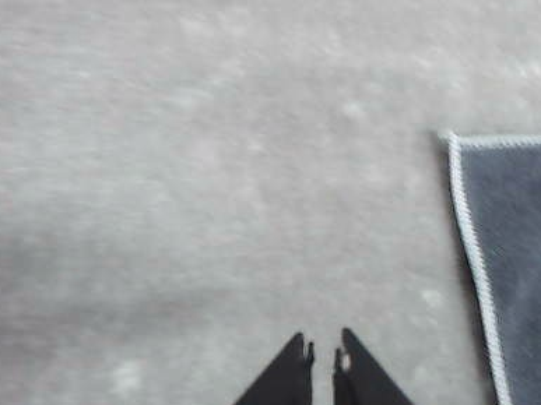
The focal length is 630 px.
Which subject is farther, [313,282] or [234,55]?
[234,55]

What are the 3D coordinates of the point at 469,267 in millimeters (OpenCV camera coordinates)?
(89, 29, 280)

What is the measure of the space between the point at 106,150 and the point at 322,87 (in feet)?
0.326

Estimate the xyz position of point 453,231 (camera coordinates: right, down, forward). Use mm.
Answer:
(83, 13, 283)

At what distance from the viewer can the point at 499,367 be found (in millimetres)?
266

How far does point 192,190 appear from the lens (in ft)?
0.800

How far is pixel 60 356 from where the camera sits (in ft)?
0.687

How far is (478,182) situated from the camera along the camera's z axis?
0.974 feet

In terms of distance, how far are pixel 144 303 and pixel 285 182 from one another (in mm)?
75

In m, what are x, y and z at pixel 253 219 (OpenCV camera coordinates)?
(-0.006, 0.007, 0.249)

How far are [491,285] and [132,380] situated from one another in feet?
0.526

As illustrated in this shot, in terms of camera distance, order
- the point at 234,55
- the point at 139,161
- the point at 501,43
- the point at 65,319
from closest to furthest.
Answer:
the point at 65,319 → the point at 139,161 → the point at 234,55 → the point at 501,43

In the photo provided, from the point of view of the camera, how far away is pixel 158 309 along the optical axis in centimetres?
22.5

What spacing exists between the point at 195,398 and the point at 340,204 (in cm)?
9.8

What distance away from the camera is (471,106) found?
1.025 feet

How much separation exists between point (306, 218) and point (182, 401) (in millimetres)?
85

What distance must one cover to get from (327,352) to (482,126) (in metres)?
0.145

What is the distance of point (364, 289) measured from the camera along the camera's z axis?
0.256 metres

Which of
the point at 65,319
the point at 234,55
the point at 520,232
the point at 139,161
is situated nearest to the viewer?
the point at 65,319

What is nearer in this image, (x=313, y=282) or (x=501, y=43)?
(x=313, y=282)

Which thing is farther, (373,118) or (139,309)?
(373,118)

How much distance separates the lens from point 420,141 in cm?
29.3

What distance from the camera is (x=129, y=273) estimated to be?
225mm
